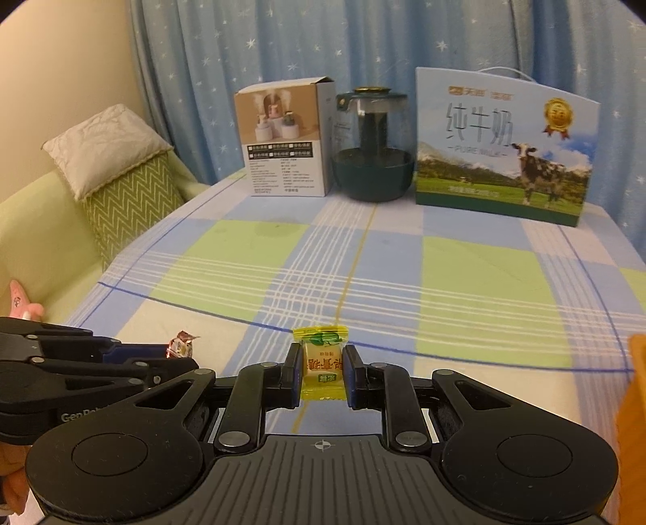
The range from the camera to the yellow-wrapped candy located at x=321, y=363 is 0.14 m.
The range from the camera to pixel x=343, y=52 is 0.59 m.
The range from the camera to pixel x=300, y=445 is 0.06 m.
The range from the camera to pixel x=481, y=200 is 0.38 m.
